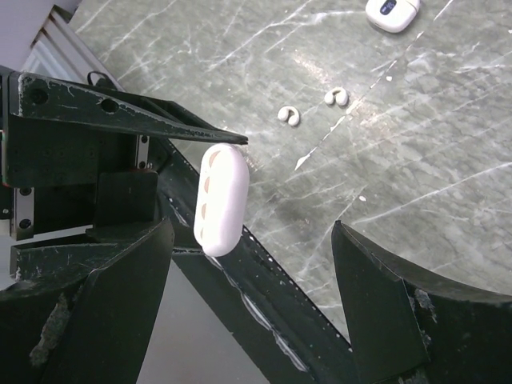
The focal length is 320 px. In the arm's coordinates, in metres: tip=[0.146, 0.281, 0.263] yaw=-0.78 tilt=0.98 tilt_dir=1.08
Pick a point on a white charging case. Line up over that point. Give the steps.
White charging case: pixel (392, 15)
Spot straight below the gripper: (341, 215)
Gap right in the image ≈ 0.063 m
Gap up in the image ≈ 0.220 m
Image right, in the arm's axes = (cos(yaw), sin(yaw)) = (cos(-0.78), sin(-0.78)) = (0.711, -0.703)
Image up, in the arm's axes = (-sin(yaw), cos(yaw)) = (0.703, 0.711)
Move = gap right × image right + gap up × image up = 0.063 × (0.711, -0.703) + 0.220 × (0.703, 0.711) = (0.199, 0.112) m
Target = tip + move = (0.146, 0.281) + (0.199, 0.112) = (0.345, 0.393) m
Length of the move = √(0.199² + 0.112²) = 0.228 m
Lined up already (within 0.02 m)? 0.228 ≥ 0.02, so no
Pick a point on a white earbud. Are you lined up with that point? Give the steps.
White earbud: pixel (289, 114)
Spot straight below the gripper: (341, 215)
Gap right in the image ≈ -0.063 m
Gap up in the image ≈ 0.129 m
Image right, in the arm's axes = (cos(yaw), sin(yaw)) = (cos(-0.78), sin(-0.78)) = (0.711, -0.703)
Image up, in the arm's axes = (-sin(yaw), cos(yaw)) = (0.703, 0.711)
Move = gap right × image right + gap up × image up = -0.063 × (0.711, -0.703) + 0.129 × (0.703, 0.711) = (0.046, 0.136) m
Target = tip + move = (0.146, 0.281) + (0.046, 0.136) = (0.192, 0.417) m
Length of the move = √(0.046² + 0.136²) = 0.144 m
Lined up (within 0.02 m)? 0.144 ≥ 0.02, so no
